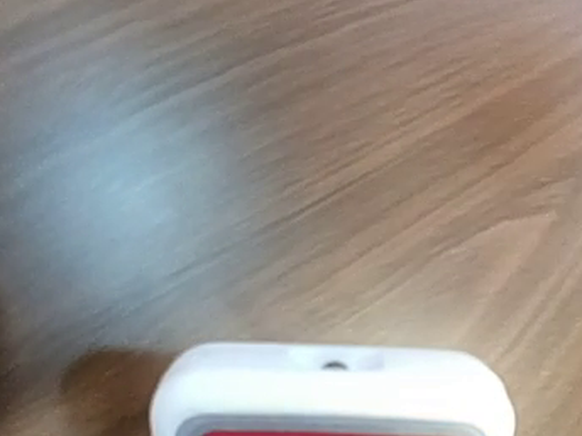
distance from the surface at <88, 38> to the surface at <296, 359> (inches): 4.5
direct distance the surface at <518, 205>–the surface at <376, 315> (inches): 3.1
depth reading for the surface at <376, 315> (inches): 7.1
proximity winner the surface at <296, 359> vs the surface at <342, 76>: surface at <296, 359>
